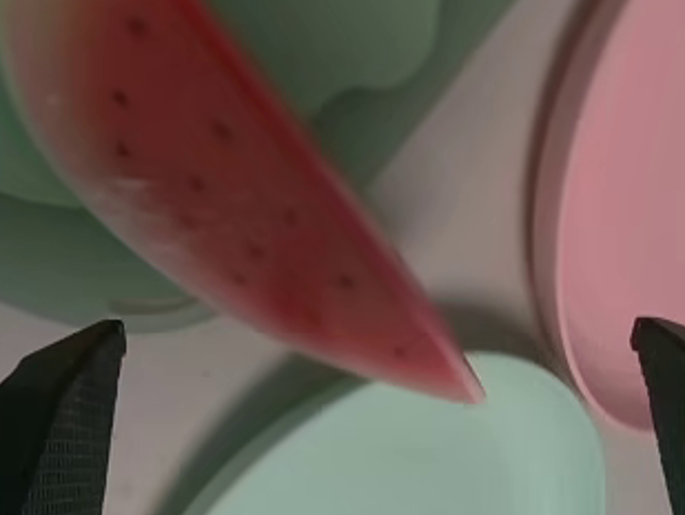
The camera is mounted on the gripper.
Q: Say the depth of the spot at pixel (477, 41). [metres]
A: 0.248m.
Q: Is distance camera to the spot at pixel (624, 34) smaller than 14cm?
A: No.
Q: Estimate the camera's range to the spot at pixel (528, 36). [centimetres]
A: 25.9cm.
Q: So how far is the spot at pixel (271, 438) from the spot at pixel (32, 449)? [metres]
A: 0.145m.
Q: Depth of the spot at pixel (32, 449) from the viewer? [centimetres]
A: 9.0cm.
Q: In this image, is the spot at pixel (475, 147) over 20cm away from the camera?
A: Yes.
